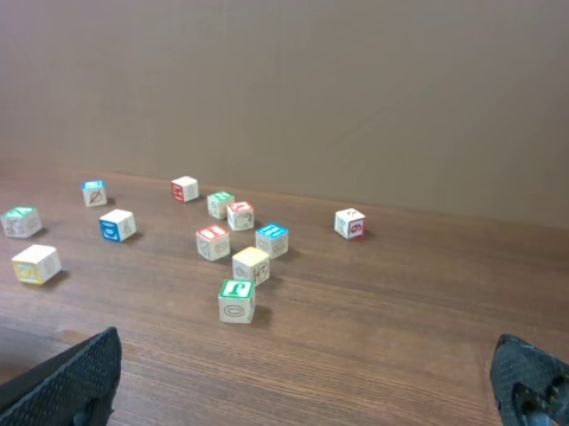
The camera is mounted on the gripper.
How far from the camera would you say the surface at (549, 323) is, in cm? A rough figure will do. ~37 cm
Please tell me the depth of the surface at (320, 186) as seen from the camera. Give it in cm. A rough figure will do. ~64 cm
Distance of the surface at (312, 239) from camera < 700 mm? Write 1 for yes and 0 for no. 1
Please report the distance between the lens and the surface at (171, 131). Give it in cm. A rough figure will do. ~68 cm
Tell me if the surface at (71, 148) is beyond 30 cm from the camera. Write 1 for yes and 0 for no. 1
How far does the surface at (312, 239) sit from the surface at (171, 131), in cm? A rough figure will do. ~33 cm
